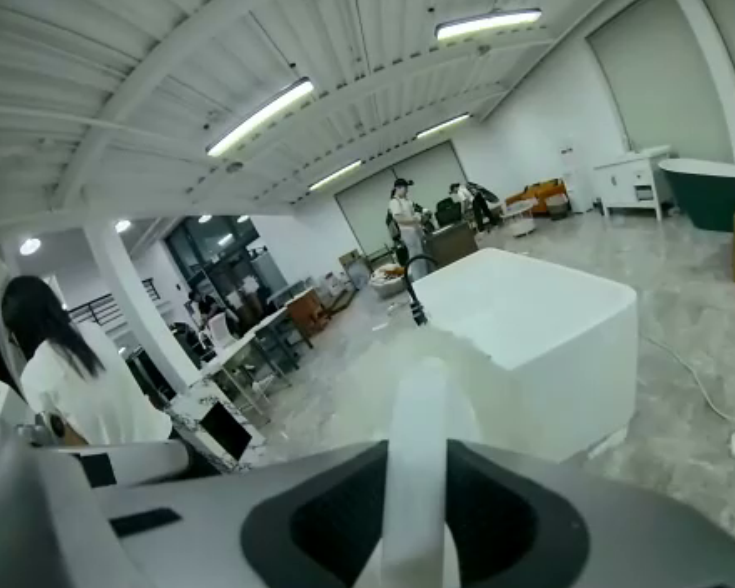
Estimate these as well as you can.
(1) For this image, determine the depth of the spot at pixel 517,122.
[A] 4.2 m
[B] 2.3 m
Solution: [A]
(2) The spot at pixel 274,166 and the spot at pixel 450,238: which one is nearer to the camera?
[A] the spot at pixel 274,166
[B] the spot at pixel 450,238
Solution: [B]
(3) Please compare the spot at pixel 356,182 and the spot at pixel 329,132 and say which is nearer to the camera.
[A] the spot at pixel 356,182
[B] the spot at pixel 329,132
Solution: [B]
